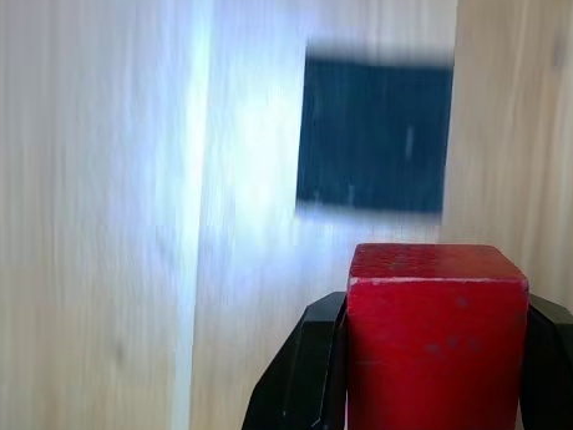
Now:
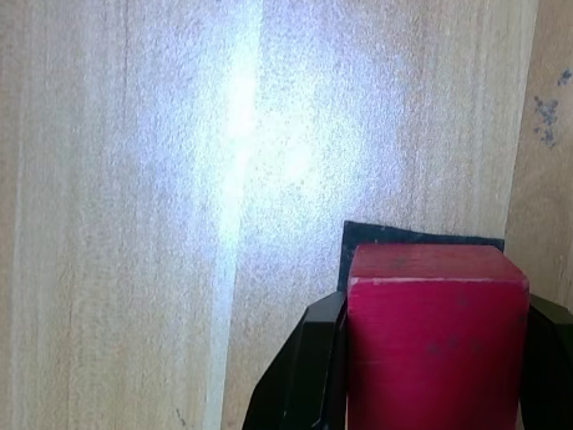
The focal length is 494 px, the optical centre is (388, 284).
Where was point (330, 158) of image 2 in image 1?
out of view
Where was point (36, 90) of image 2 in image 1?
out of view
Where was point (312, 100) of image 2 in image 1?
out of view
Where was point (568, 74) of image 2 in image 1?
out of view
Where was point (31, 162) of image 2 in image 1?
out of view
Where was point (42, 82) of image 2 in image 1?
out of view
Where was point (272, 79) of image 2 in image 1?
out of view
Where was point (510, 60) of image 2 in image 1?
out of view
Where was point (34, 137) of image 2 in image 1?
out of view
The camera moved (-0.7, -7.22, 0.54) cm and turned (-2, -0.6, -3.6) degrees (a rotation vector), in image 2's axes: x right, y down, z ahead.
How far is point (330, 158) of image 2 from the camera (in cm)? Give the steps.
Match in image 1: out of view, so can't triangulate
Estimated depth ≈ 13.3 cm
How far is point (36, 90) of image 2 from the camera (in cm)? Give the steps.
Match in image 1: out of view, so can't triangulate
Estimated depth ≈ 13.2 cm
